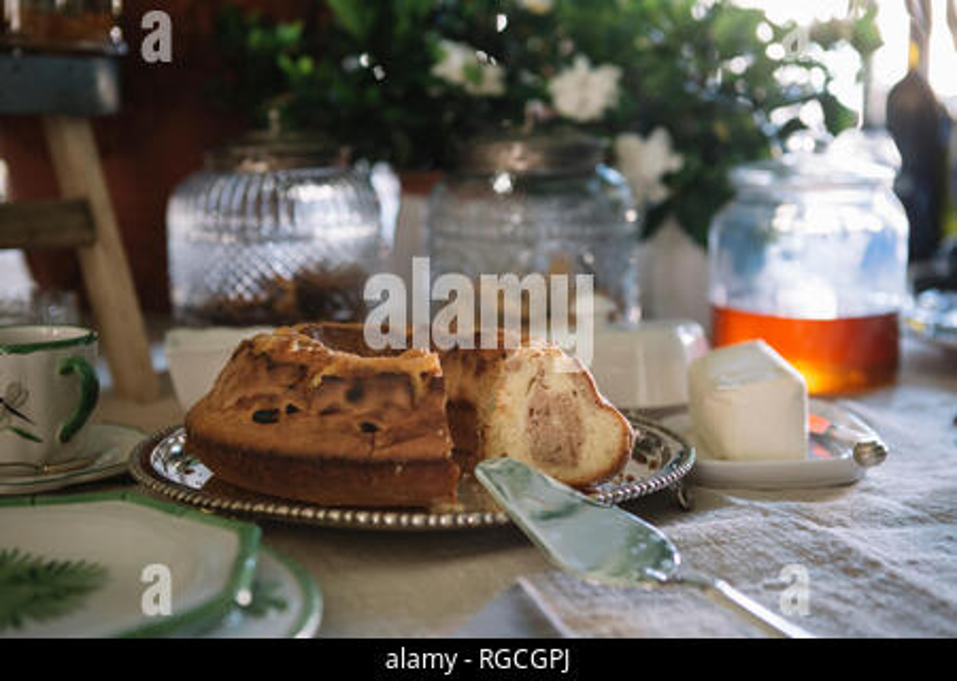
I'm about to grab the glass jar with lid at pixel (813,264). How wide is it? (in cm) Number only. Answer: 15.5
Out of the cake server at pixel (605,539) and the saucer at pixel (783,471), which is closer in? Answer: cake server
